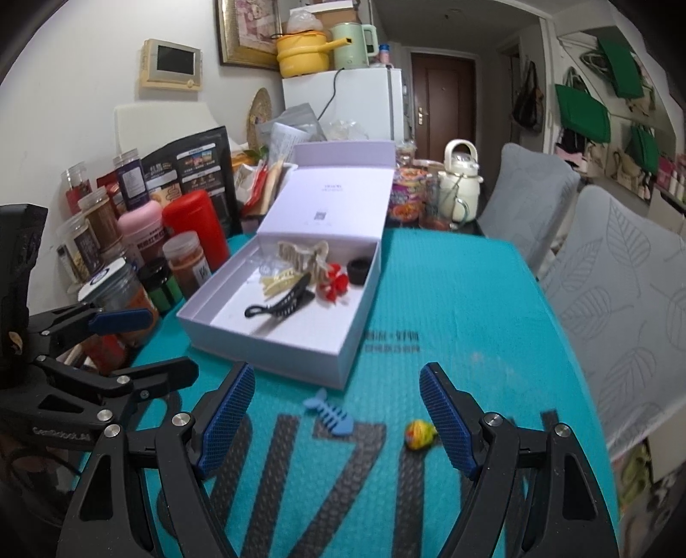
What depth does the camera see the blue fishbone clip at pixel (x=330, y=414) at?
(1) 12.0 centimeters
(2) 23.8 centimeters
(2)
Say which is nearer to the lens: the lollipop at pixel (x=420, y=435) or the teal mat at pixel (x=450, y=309).
(1) the teal mat
(2) the lollipop
(2)
Determine whether the spot at (x=361, y=165) is located at a distance greater than 80 centimeters from the camera.
(1) Yes
(2) No
(2)
Looking at this photo, what's the depth of the spot at (x=222, y=150)?
(1) 6.6 centimeters
(2) 46.0 centimeters
(3) 12.6 centimeters
(4) 24.0 centimeters
(2)
Okay, the spot at (x=370, y=236) versus the spot at (x=305, y=456): which one's closer to the camera?
(1) the spot at (x=370, y=236)
(2) the spot at (x=305, y=456)
(2)
